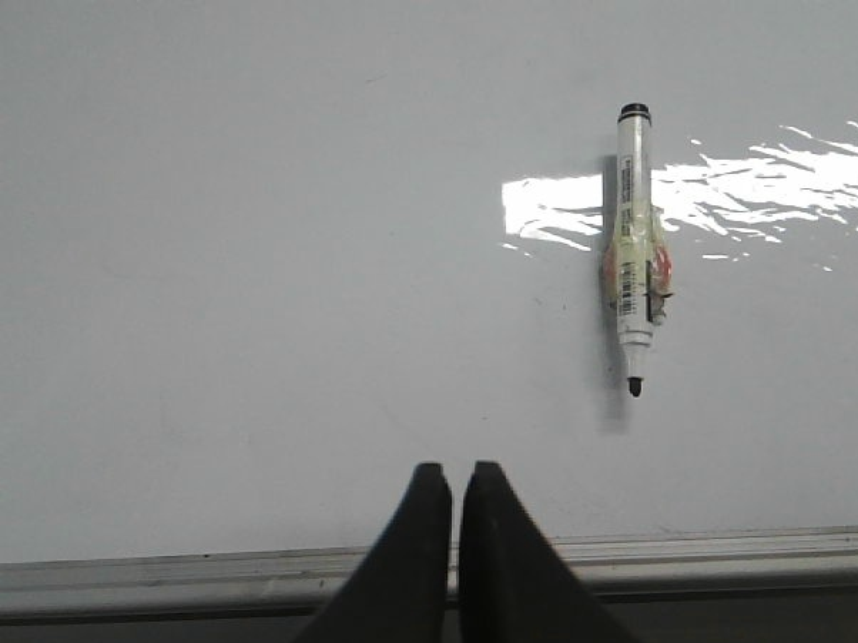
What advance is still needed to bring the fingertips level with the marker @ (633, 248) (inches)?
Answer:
7.6 in
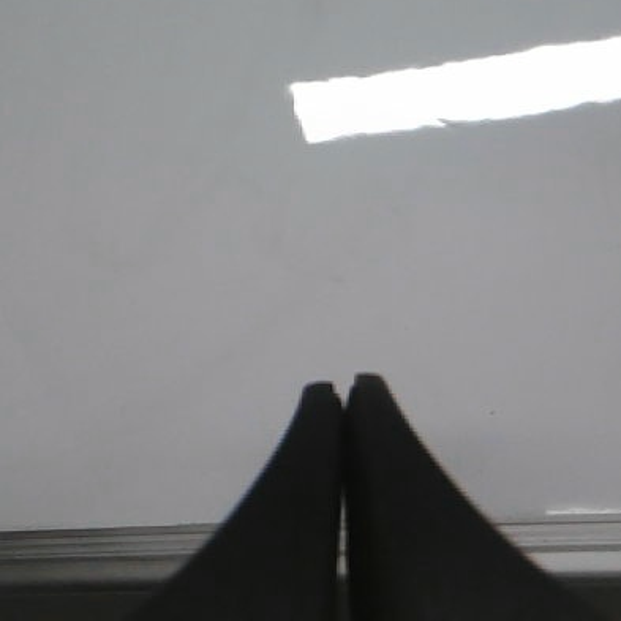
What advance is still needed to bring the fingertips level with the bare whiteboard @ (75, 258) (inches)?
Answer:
7.7 in
